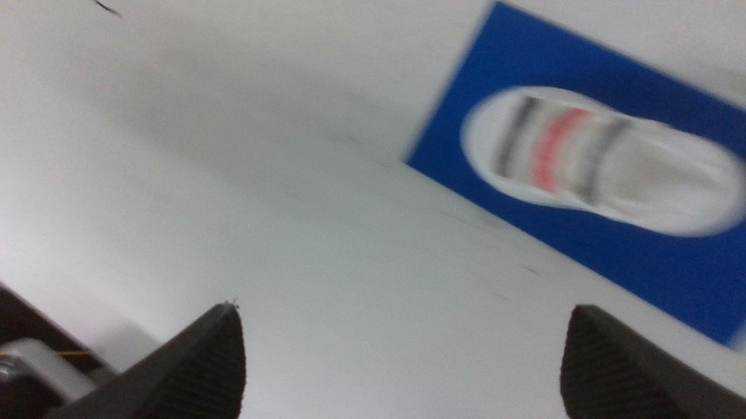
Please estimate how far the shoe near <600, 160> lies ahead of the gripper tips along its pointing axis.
Something like 12.6 centimeters.
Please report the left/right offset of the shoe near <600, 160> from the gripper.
I'd say 9.4 centimeters right.
